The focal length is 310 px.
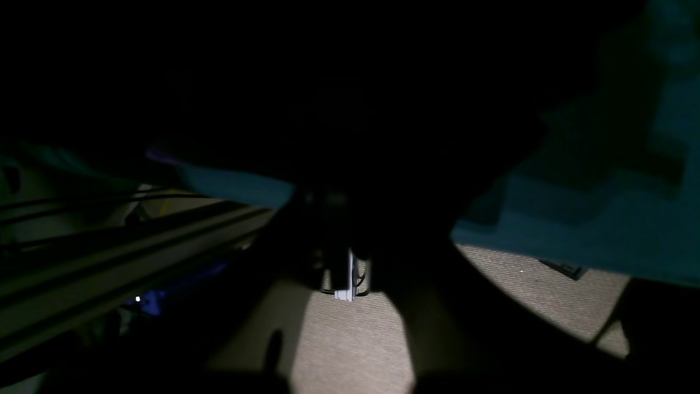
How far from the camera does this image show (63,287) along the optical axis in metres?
0.253

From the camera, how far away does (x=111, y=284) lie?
0.953 ft

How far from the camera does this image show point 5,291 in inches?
8.66

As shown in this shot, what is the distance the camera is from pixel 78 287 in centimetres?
26.3

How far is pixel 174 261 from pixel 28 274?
0.129 meters

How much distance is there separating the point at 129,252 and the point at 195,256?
0.271 ft

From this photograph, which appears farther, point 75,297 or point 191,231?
point 191,231

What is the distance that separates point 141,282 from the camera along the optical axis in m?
0.318

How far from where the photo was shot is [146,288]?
12.67 inches

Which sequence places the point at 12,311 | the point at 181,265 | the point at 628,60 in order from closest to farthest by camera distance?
1. the point at 628,60
2. the point at 12,311
3. the point at 181,265

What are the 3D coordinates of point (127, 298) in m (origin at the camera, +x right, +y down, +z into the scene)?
(-0.220, 0.100, 0.304)

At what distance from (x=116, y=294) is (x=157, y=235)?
0.067 metres

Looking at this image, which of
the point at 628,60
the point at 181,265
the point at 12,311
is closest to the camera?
the point at 628,60

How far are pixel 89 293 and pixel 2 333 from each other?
0.059 meters

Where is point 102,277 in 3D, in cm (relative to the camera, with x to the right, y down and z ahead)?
(-22.7, 7.4, 28.2)

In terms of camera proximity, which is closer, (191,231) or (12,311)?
(12,311)

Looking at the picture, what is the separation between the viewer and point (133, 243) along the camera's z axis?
310mm

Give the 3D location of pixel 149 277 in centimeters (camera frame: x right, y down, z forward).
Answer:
(-21.2, 8.5, 32.5)

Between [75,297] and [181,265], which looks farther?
[181,265]

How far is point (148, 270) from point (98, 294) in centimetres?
5.0

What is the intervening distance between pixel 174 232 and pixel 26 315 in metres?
0.139

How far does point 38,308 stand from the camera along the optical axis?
238mm

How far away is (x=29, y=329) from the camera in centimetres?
23.3
